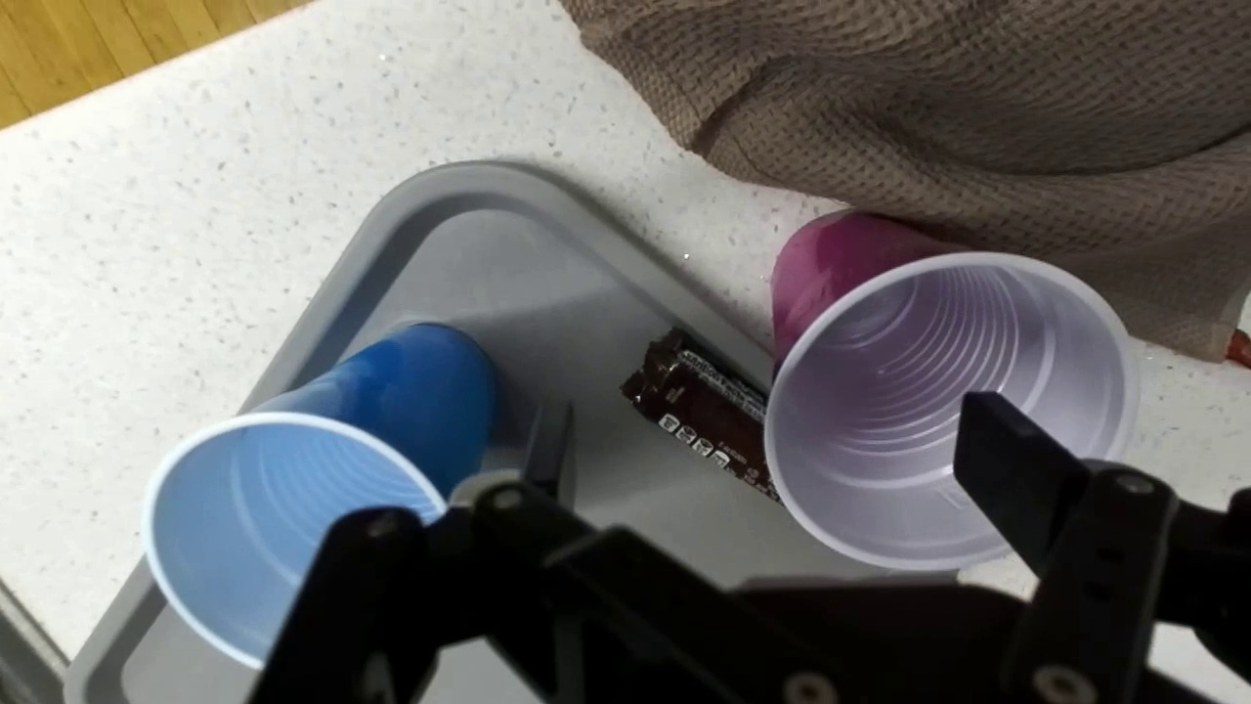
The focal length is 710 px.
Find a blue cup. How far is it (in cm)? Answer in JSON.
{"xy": [366, 441], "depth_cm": 18.7}
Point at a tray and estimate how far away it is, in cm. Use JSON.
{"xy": [528, 272], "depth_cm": 29.2}
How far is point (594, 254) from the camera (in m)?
0.285
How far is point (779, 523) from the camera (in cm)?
33.6
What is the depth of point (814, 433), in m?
0.230
